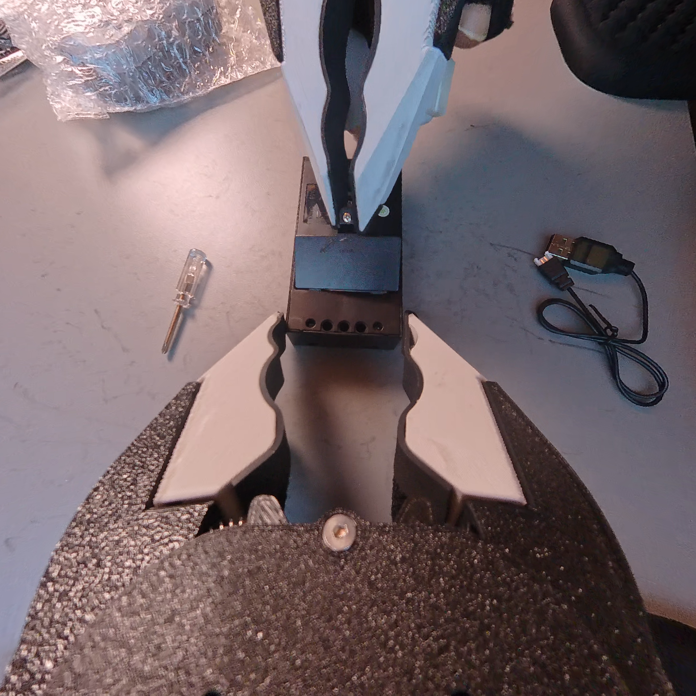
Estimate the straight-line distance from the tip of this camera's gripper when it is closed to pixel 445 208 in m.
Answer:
0.103

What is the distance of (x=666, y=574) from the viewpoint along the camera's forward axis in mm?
137

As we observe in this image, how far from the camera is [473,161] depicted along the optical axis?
0.198 meters

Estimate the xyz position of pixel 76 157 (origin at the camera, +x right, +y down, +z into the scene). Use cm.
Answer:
(-17.4, -12.2, 18.7)

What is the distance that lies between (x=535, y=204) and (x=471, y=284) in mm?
75

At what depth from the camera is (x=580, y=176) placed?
197 mm

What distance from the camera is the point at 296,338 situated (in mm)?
146

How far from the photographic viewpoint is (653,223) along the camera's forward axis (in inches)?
7.42

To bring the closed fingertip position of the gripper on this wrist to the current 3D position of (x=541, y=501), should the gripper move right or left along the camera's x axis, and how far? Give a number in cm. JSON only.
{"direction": "right", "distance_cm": 4.0}

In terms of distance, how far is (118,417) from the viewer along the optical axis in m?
0.148

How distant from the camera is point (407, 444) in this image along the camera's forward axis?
0.240ft

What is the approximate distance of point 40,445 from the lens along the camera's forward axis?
14.3cm

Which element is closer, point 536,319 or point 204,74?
point 536,319

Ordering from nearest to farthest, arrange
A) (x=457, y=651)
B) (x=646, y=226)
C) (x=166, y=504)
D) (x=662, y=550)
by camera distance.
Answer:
(x=457, y=651) → (x=166, y=504) → (x=662, y=550) → (x=646, y=226)

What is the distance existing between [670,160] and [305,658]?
1.079 ft

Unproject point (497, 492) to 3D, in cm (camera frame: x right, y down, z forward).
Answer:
(3.2, 3.1, 6.3)

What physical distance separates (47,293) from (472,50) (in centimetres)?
33.5

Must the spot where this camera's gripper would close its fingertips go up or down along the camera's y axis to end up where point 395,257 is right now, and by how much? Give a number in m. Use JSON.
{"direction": "up", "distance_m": 0.030}

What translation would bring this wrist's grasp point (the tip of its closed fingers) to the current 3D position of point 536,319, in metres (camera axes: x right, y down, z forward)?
(0.109, -0.002, 0.017)

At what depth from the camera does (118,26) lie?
16.8cm

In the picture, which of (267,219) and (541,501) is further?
(267,219)

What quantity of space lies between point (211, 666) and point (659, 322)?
24.6cm

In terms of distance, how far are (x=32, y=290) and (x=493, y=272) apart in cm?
26.5

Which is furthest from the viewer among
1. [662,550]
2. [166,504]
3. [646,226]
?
[646,226]

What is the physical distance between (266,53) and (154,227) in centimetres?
15.1

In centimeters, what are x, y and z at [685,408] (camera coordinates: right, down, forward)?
(18.2, 3.3, 15.8)

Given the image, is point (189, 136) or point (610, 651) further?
point (189, 136)
